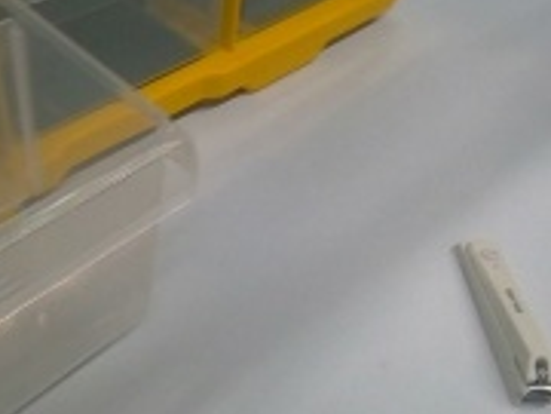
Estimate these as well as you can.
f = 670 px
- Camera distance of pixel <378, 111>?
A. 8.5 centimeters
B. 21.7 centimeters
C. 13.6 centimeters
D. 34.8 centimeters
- D
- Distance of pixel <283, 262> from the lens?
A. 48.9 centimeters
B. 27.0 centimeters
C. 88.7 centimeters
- B
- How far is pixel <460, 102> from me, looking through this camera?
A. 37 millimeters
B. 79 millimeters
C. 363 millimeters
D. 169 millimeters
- C
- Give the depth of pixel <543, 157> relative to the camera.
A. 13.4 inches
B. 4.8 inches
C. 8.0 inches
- A
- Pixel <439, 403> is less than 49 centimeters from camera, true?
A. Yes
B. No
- A
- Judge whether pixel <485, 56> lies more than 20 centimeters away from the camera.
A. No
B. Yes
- B
